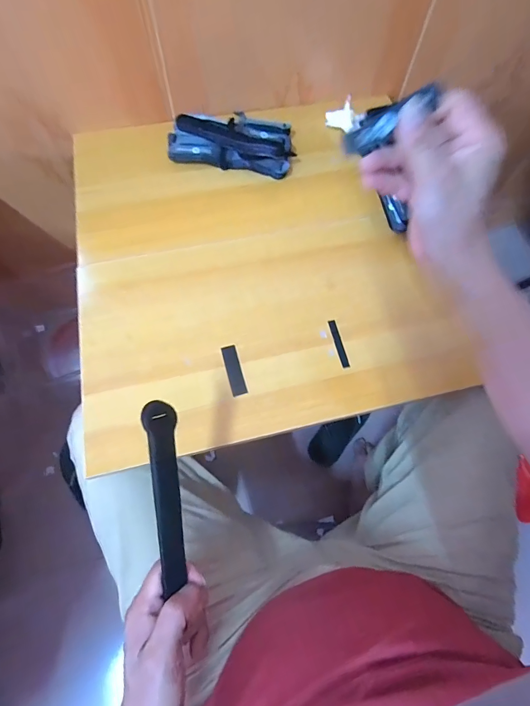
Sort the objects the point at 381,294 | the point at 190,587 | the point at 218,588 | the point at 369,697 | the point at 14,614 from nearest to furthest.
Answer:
1. the point at 369,697
2. the point at 190,587
3. the point at 218,588
4. the point at 381,294
5. the point at 14,614

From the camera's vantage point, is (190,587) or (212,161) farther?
(212,161)

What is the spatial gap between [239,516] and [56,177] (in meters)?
0.723

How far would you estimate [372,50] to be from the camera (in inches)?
24.18

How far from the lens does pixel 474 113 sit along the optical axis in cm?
25.1

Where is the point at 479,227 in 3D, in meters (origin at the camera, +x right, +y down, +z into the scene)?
(0.162, -0.094, 0.267)

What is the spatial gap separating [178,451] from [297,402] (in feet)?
0.525

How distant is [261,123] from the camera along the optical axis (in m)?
0.620

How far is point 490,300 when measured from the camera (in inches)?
11.37

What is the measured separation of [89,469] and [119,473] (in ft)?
0.108

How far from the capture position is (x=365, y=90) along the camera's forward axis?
66.1 cm

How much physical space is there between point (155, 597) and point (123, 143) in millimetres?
677

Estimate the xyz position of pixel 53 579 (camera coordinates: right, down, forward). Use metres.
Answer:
(-0.521, 0.558, 0.876)

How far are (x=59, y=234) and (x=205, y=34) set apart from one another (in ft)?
1.558

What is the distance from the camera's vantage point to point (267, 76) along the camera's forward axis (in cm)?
63.5

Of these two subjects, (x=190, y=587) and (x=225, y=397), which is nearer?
(x=190, y=587)

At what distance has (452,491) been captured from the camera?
44.7 cm

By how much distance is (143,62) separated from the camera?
56.8 cm

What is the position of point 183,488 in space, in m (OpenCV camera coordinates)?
(-0.104, 0.174, 0.456)

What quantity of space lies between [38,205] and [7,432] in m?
0.558

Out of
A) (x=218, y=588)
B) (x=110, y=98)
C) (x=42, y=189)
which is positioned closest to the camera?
(x=218, y=588)

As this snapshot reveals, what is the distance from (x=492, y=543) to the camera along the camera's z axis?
1.393 feet

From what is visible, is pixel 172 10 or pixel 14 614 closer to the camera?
pixel 172 10
